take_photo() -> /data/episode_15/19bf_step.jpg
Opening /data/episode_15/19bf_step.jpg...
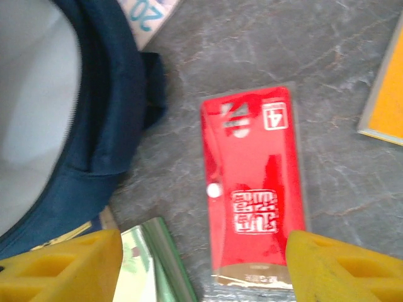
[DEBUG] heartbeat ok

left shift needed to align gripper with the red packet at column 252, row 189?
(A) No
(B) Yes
A
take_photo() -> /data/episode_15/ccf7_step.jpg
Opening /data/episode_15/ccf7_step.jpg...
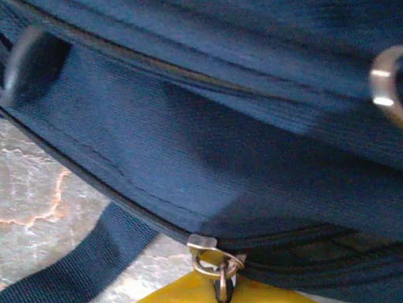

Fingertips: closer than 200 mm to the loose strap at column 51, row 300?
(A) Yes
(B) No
A
